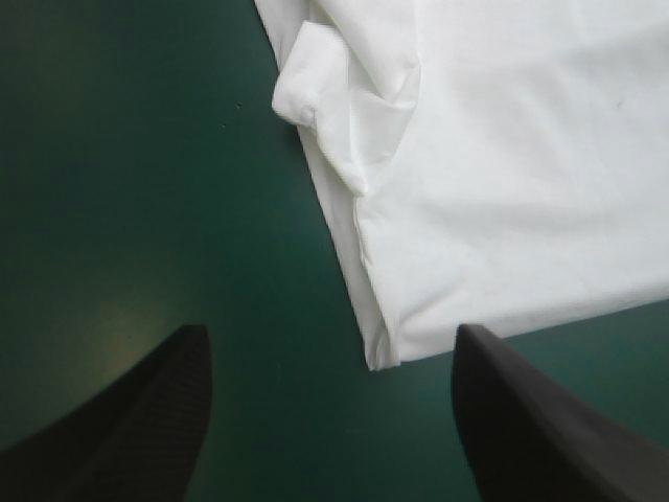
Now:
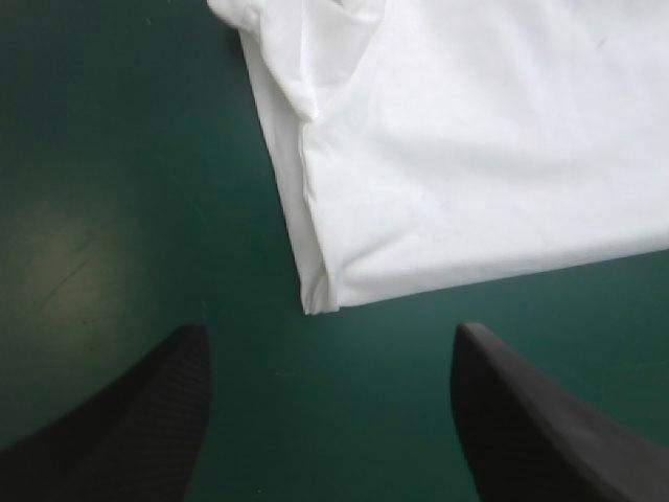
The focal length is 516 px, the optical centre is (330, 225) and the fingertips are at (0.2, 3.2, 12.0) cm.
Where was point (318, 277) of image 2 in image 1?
[379, 334]
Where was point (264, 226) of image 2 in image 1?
[327, 291]
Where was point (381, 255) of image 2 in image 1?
[435, 310]
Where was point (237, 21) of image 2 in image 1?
[296, 119]
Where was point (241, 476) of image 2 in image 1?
out of view
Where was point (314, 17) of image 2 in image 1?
[359, 109]
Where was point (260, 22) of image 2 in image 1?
[316, 118]
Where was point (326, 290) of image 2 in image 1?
[387, 345]
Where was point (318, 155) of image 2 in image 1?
[370, 224]
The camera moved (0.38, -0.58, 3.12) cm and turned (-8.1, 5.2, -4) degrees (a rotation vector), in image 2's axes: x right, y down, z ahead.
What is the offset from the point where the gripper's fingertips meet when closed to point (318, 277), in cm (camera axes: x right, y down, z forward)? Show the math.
Match in image 1: (379, 334)
Lens distortion: small
With the camera's turn undone = (379, 334) rotated by (8.1, -5.2, 4) degrees = (326, 261)
Disparity in y = 261 − 277 = -16 px
Pixels from centre = 261 − 225 = 36 px
Depth = (focal length × move down − pixels from centre × move ahead) ÷ disparity = (516 × (-0.58) − 36 × 3.12) ÷ (-16) = (-299.28 − 112.32) ÷ (-16) = -411.6 ÷ (-16) = 25.7 cm
Right of the camera = (x − centre x) × depth ÷ focal length = (318 − 330) × 25.7 ÷ 516 = -0.6 cm
Down from the camera = (y − centre y) × depth ÷ focal length = (277 − 225) × 25.7 ÷ 516 = 2.6 cm
Offset = (right, down, depth) − fingertips = (-0.6, 2.6, 25.7) − (0.2, 3.2, 12.0) = (-0.8, -0.6, 13.7) cm
Between the fingers? no
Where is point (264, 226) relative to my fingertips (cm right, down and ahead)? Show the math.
Match in image 1: (327, 291)
Lens distortion: small
With the camera's turn undone = (327, 291) rotated by (8.1, -5.2, 4) degrees = (278, 216)
Disparity in x = 278 − 264 = 14 px
Pixels from centre = 278 − 330 = -52 px
Depth = (focal length × move right − pixels from centre × move ahead) ÷ disparity = (516 × 0.38 − (-52) × 3.12) ÷ 14 = (196.08 − (-162.24)) ÷ 14 = 358.32 ÷ 14 = 25.6 cm
Right of the camera = (x − centre x) × depth ÷ focal length = (264 − 330) × 25.6 ÷ 516 = -3.3 cm
Down from the camera = (y − centre y) × depth ÷ focal length = (226 − 225) × 25.6 ÷ 516 = 0.0 cm
Offset = (right, down, depth) − fingertips = (-3.3, 0.0, 25.6) − (0.2, 3.2, 12.0) = (-3.5, -3.2, 13.6) cm
Between the fingers? no
